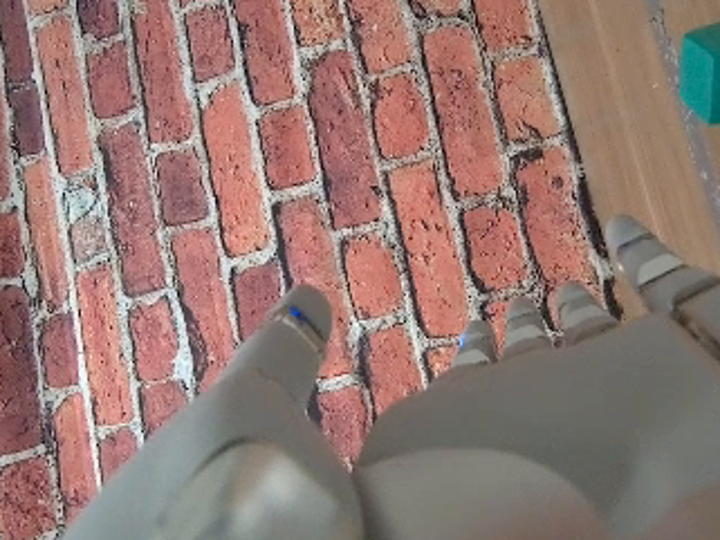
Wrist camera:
[request] What depth does the camera see the spot at 182,178 at? Reply in plain English.
[reply] In this image, the depth of the spot at 182,178 is roughly 62.4 centimeters.
[request] What's the straight distance from the spot at 182,178 over to the spot at 39,438? Reply in plain English.
[reply] distance from the spot at 182,178 to the spot at 39,438 is roughly 33.8 centimeters
[request] I need the actual distance from the spot at 236,272 to the spot at 377,296, not the on-screen one. Reply in plain English.
[reply] In the real scene, the spot at 236,272 and the spot at 377,296 are separated by 16.7 centimeters, point to point.
[request] How far away does the spot at 95,184 sit from the point where this was shot? Reply in plain English.
[reply] The picture puts the spot at 95,184 at a depth of 66.5 centimeters.
[request] how far behind the spot at 694,133, depth-wise, is the spot at 377,296? Reply in plain English.
[reply] Depth-wise, the spot at 377,296 exceeds the spot at 694,133 by 32.6 centimeters.
[request] Is the spot at 236,272 more distant from the camera than 80 centimeters? Reply YES or NO.
[reply] NO
